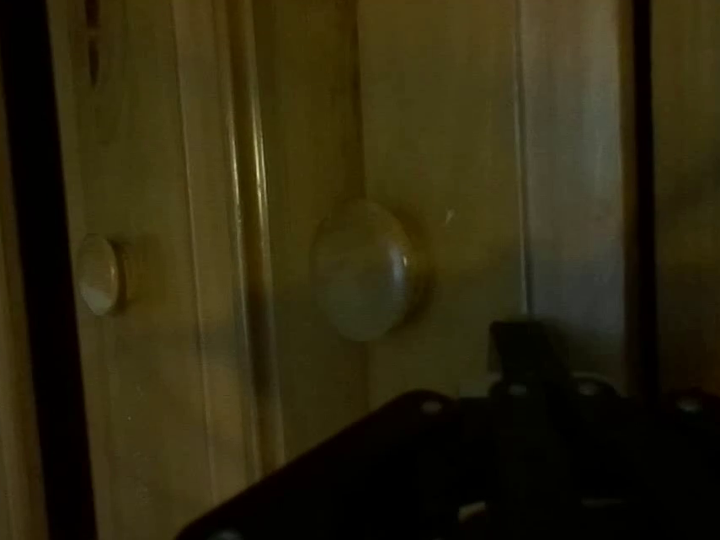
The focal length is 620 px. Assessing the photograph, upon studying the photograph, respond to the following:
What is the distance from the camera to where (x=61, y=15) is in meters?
0.391

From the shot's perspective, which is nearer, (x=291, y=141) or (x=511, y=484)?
(x=511, y=484)

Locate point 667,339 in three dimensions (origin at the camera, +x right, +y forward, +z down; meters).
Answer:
(0.081, 0.158, 0.019)

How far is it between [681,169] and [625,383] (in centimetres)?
5.7

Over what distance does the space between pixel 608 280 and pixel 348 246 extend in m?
0.091

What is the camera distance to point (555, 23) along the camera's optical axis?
0.543 ft

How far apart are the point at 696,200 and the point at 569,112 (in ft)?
0.133

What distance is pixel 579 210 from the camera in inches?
6.48

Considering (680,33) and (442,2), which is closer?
(680,33)

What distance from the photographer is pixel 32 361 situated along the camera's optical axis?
18.68 inches

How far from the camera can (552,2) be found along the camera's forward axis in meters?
0.166

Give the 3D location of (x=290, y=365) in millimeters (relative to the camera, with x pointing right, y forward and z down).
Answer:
(-29, 259, 40)

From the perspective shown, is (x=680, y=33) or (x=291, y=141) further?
(x=291, y=141)

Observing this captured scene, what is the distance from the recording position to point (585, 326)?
0.541 ft

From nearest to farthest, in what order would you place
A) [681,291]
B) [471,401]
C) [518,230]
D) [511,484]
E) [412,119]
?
1. [511,484]
2. [471,401]
3. [681,291]
4. [518,230]
5. [412,119]

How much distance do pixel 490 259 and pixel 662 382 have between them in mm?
59

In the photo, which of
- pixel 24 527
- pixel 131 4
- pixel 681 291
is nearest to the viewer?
pixel 681 291

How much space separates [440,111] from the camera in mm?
195

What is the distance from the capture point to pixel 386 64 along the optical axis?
8.30 inches

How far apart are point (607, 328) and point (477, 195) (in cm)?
5.6

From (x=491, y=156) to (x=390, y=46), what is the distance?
0.057 metres

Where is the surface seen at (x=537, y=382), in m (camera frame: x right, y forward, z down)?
(0.038, 0.129, 0.024)

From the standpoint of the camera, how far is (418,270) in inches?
8.02
